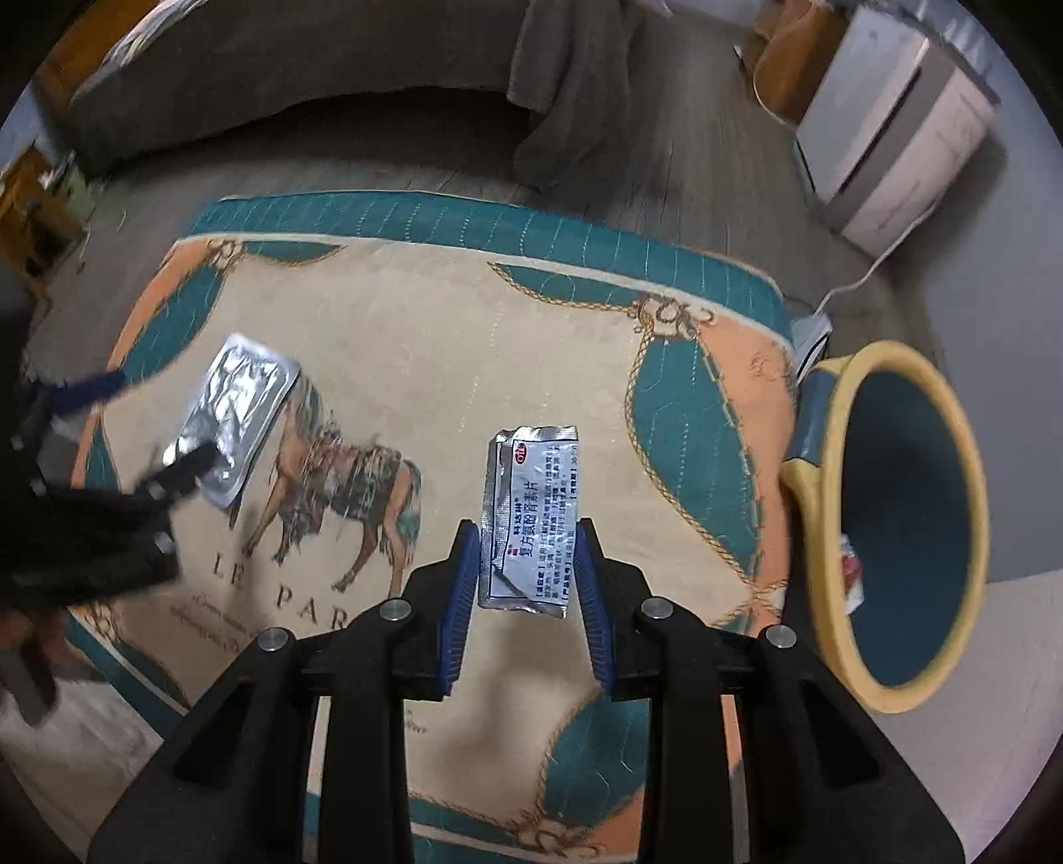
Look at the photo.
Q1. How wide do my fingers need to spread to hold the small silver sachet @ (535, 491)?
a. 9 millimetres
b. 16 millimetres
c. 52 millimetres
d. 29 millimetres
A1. d

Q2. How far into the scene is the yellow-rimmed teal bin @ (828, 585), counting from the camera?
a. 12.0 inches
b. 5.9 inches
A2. b

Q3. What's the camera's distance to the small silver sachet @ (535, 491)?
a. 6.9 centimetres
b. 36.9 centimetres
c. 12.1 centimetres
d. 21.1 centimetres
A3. c

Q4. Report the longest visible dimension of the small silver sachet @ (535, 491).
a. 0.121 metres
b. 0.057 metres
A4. b

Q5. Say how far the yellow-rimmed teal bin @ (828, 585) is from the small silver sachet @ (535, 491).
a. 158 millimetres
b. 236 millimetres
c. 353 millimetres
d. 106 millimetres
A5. a

